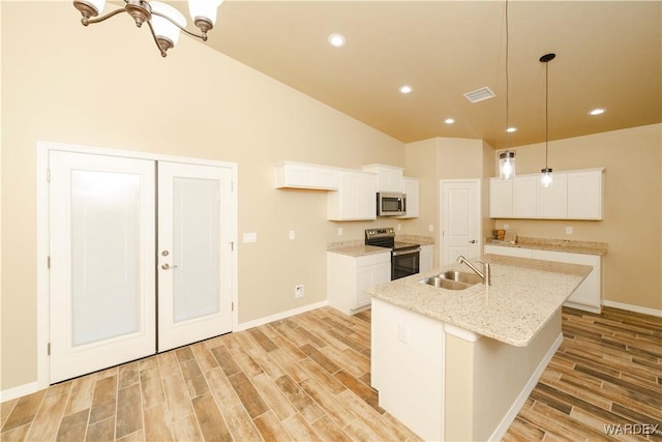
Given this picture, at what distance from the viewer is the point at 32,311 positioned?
230cm

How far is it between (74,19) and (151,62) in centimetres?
61

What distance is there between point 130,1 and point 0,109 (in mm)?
1935

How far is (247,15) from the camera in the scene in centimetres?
257

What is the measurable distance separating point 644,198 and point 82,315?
7.35 m

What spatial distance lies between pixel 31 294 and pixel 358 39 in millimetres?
3825

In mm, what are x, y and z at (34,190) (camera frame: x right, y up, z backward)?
(-2569, 260, -2277)

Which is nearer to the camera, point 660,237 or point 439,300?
point 439,300

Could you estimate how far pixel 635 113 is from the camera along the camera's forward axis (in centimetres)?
353

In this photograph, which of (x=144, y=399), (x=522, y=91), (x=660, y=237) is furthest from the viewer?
(x=660, y=237)

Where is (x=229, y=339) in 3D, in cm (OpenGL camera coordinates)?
(-125, -144, -321)

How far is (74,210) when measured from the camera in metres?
2.47

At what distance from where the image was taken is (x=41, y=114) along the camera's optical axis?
229cm

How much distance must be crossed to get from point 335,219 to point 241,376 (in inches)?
97.1

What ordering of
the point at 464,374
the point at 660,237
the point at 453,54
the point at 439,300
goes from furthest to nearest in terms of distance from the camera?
the point at 660,237 > the point at 453,54 > the point at 439,300 > the point at 464,374

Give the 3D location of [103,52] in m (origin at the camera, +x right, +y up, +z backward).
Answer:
(-2.19, 1.63, -2.54)

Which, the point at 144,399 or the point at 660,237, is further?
the point at 660,237

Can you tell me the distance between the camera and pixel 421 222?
5438 mm

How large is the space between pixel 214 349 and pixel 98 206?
191cm

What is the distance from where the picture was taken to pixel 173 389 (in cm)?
231

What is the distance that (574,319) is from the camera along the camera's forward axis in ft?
12.3

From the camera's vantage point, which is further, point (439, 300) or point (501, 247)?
point (501, 247)

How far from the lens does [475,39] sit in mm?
2441
